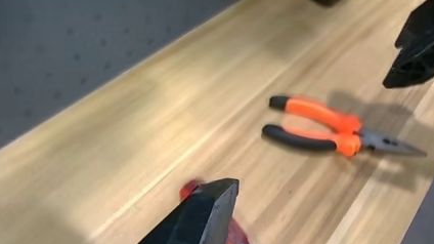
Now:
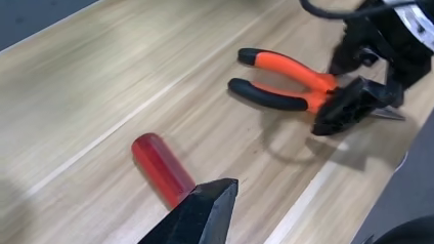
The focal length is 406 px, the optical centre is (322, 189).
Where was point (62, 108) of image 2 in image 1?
[116, 158]
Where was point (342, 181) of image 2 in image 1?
[372, 217]
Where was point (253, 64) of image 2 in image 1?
[283, 109]
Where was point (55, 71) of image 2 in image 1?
[108, 125]
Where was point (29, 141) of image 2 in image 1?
[88, 190]
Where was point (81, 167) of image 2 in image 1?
[134, 212]
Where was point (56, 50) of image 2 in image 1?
[109, 106]
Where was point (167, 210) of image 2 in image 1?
out of view
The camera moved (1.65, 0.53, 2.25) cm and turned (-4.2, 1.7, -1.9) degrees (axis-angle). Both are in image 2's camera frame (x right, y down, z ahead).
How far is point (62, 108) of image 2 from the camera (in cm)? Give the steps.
Match in image 1: (116, 158)
Lens distortion: small
Corrected for the turn = (116, 158) rotated by (4.2, -1.7, 1.9) degrees = (100, 120)
Disparity in x = 100 - 62 = 38 px
Pixels from centre = 100 - 322 = -222 px
Depth = (focal length * move right - pixels from centre * move ahead) / disparity = (406 * 1.65 - (-222) * 2.25) / 38 = (669.9 - (-499.5)) / 38 = 1169.4 / 38 = 30.8 cm
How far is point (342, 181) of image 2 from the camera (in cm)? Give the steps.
Match in image 1: (372, 217)
Lens distortion: small
Corrected for the turn = (372, 217) rotated by (4.2, -1.7, 1.9) degrees = (359, 189)
Disparity in x = 359 - 342 = 17 px
Pixels from centre = 359 - 322 = 37 px
Depth = (focal length * move right - pixels from centre * move ahead) / disparity = (406 * 1.65 - 37 * 2.25) / 17 = (669.9 - 83.25) / 17 = 586.65 / 17 = 34.5 cm
